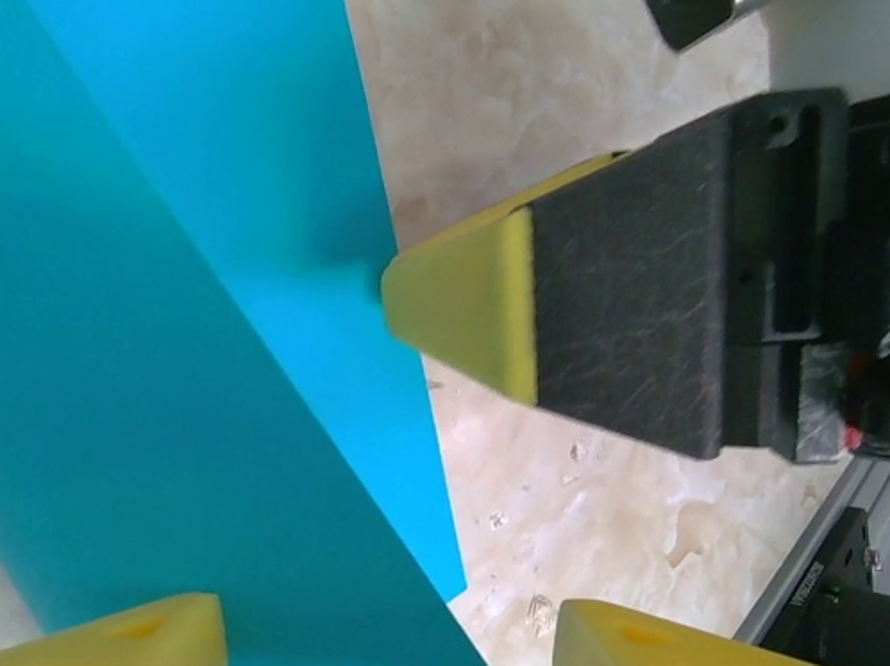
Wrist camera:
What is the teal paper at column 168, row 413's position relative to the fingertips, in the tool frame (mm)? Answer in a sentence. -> The gripper-frame move from the fingertips to the teal paper at column 168, row 413 is 29 millimetres to the left, 28 millimetres up and 10 millimetres forward.
